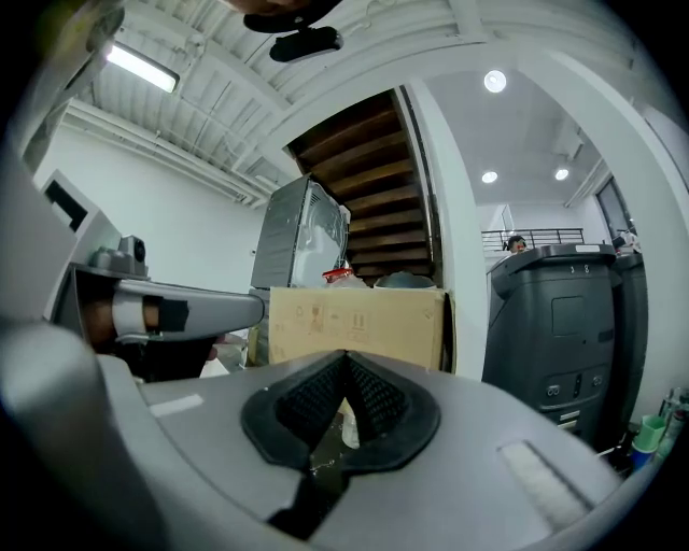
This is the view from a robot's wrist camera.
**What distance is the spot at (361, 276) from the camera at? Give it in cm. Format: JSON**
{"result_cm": 259.3}

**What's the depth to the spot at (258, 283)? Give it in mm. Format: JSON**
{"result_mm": 1046}

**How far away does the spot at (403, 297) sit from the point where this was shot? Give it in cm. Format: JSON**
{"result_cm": 29.7}

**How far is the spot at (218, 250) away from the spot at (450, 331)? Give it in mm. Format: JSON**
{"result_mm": 2797}

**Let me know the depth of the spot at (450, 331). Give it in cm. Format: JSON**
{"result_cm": 28.4}

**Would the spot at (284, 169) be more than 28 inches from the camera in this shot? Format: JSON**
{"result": true}

